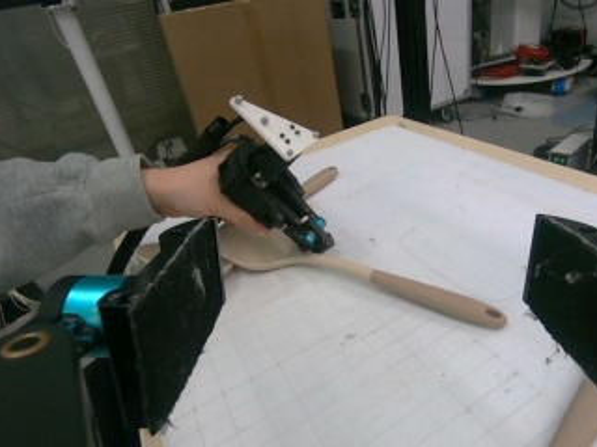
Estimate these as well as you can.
the spoon at 422,291 distance from lens - 0.351 m
the point at 27,215 range from camera - 0.373 m
distance camera to the point at 290,36 - 1.876 m
the point at 523,176 z-depth - 0.507 m
distance between the spoon at 422,291 and the point at 566,174 - 0.305 m
more distant: the point at 140,172 or the point at 553,107 - The point at 553,107
more distant of the point at 540,408 / the point at 566,174 - The point at 566,174
